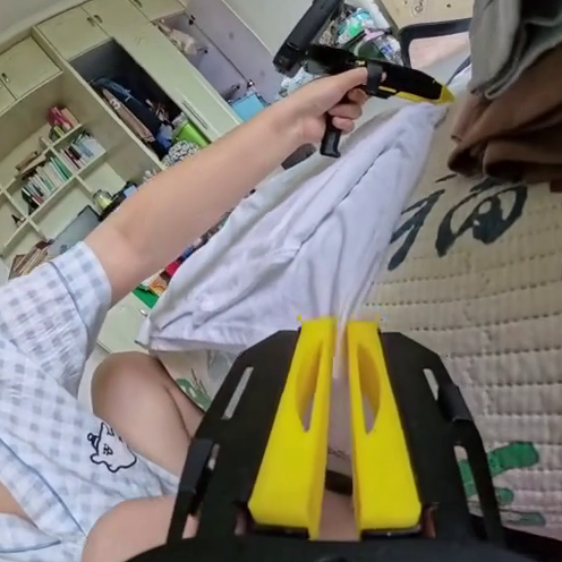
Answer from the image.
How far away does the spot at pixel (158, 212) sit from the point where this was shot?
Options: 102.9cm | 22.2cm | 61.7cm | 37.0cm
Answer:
37.0cm
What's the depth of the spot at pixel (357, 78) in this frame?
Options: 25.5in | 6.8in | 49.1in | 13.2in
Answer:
13.2in
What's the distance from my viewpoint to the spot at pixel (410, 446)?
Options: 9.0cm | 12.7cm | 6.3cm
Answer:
6.3cm
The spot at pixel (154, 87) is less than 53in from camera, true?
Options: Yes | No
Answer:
No
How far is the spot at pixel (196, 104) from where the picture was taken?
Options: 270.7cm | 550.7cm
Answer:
270.7cm
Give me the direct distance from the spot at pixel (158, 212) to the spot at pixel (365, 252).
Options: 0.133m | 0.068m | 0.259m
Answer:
0.259m
